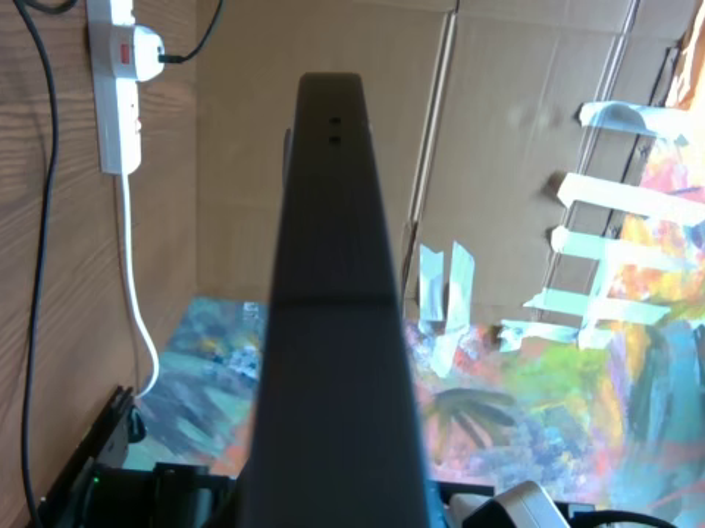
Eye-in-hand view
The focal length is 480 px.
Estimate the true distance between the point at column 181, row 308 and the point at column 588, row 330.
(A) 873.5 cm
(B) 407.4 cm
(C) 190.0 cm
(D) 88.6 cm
(D) 88.6 cm
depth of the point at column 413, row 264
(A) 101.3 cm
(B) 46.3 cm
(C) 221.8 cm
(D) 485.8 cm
(A) 101.3 cm
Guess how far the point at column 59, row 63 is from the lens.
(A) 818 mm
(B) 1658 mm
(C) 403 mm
(C) 403 mm
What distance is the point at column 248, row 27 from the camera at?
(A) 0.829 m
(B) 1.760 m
(A) 0.829 m
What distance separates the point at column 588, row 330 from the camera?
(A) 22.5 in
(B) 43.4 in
(B) 43.4 in
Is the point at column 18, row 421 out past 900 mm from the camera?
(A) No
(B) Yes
(A) No
